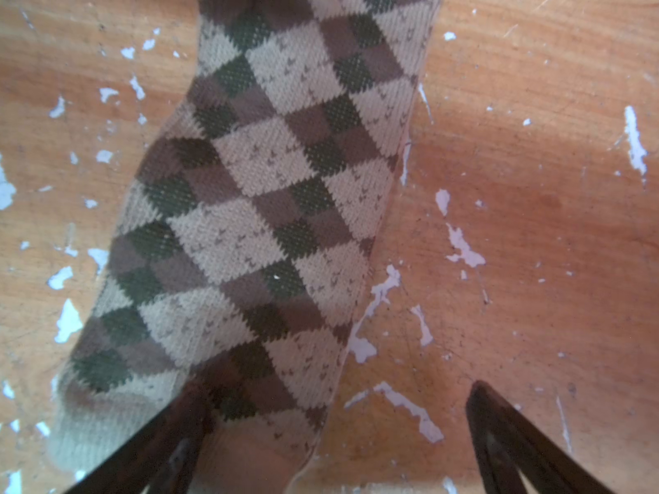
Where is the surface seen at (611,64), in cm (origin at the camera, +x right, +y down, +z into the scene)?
(12.4, -7.5, 11.5)

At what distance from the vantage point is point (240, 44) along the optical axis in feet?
0.35

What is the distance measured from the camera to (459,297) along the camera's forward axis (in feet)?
0.36

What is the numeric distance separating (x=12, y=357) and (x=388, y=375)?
135 mm

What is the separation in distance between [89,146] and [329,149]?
9.0cm

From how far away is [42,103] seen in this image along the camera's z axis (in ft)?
0.35

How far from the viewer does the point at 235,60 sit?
0.11 m

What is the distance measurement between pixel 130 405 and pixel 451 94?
0.16 meters

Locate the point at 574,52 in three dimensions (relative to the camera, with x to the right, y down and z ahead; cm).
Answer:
(10.7, -8.0, 11.4)

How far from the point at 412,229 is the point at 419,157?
2.8cm

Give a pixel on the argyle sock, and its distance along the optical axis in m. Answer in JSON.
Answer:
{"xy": [260, 205], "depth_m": 0.102}

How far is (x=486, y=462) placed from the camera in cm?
8.5

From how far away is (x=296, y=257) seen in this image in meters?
0.10

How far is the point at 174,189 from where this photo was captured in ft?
0.33

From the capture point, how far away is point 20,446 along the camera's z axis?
0.10 meters
